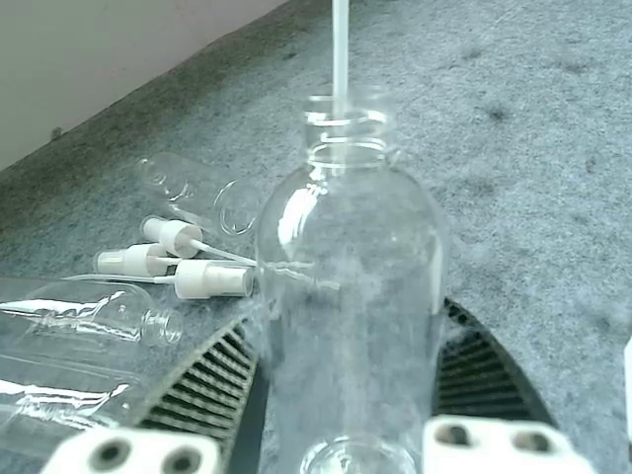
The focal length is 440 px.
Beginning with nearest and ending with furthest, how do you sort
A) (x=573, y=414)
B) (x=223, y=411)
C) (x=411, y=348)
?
(x=223, y=411), (x=411, y=348), (x=573, y=414)

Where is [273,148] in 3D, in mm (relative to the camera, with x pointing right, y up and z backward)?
(-35, 71, -367)

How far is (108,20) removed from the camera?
1.467 feet

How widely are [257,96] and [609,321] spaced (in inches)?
13.66

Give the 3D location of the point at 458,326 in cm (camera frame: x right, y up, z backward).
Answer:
(3.5, -2.3, -11.0)

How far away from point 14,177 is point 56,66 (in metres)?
0.113

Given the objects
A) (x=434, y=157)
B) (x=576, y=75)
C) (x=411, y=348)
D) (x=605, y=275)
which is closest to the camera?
(x=411, y=348)

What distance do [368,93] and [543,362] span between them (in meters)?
0.280

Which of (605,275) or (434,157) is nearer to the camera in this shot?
(605,275)

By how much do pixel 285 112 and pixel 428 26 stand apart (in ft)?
0.675

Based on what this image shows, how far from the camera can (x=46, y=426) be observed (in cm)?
22.3

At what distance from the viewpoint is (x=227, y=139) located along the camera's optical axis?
38.9cm

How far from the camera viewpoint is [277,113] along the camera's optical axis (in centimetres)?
40.8

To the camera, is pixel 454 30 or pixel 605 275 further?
pixel 454 30

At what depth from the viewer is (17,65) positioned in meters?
0.398

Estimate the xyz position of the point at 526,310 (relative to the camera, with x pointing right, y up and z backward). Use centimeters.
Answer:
(10.5, -3.8, -22.3)

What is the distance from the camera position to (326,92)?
16.61 inches

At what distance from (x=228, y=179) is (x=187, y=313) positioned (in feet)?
0.410

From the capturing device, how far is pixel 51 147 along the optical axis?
430 millimetres

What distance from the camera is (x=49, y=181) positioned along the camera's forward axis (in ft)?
1.274

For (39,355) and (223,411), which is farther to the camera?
(39,355)

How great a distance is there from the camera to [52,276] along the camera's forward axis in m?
0.302

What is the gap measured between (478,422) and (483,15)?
50.7cm
